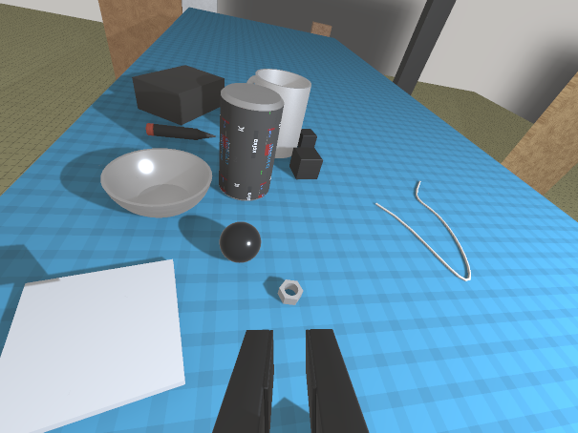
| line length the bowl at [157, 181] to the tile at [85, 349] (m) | 0.193 |
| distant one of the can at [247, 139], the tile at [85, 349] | can |
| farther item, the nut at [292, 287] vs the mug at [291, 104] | mug |
